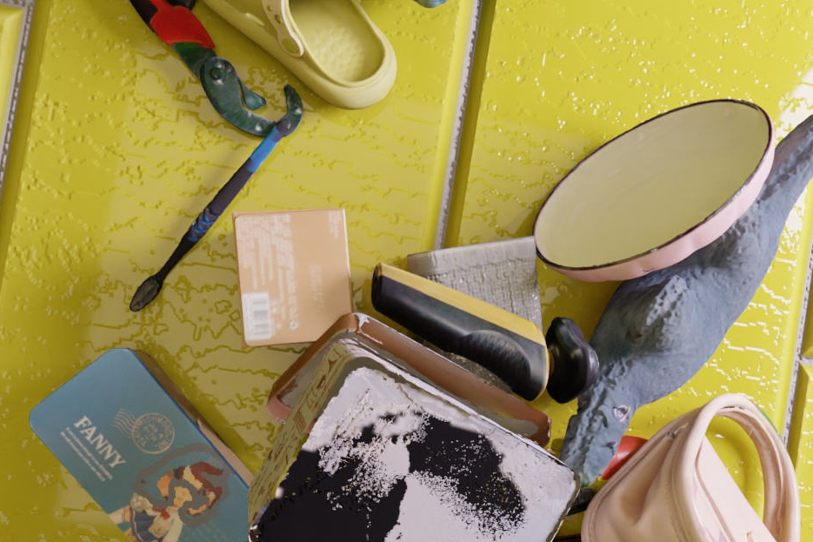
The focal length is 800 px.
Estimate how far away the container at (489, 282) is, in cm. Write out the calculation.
Opposite edges: (505, 239), (505, 390)
Physical span parallel to the image plane ≈ 11.6 cm
Span in pixels = 390 - 239 = 151 px
Depth = focal length × physical span / span in pixels = 800 × 11.6 / 151 = 61.5 cm
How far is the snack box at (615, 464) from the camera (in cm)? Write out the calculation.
Opposite edges: (641, 437), (566, 519)
Physical span parallel to the image plane ≈ 9.0 cm
Span in pixels = √((641 - 566)² + (519 - 437)²) = 111 px
Depth = focal length × physical span / span in pixels = 800 × 9.0 / 111 = 64.9 cm
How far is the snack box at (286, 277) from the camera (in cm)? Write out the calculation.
Opposite edges: (293, 210), (293, 343)
Physical span parallel to the image plane ≈ 9.8 cm
Span in pixels = 343 - 210 = 133 px
Depth = focal length × physical span / span in pixels = 800 × 9.8 / 133 = 58.9 cm
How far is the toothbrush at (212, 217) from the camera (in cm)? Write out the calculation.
Opposite edges: (289, 120), (131, 311)
Physical span parallel to the image plane ≈ 18.9 cm
Span in pixels = √((289 - 131)² + (311 - 120)²) = 248 px
Depth = focal length × physical span / span in pixels = 800 × 18.9 / 248 = 61.0 cm
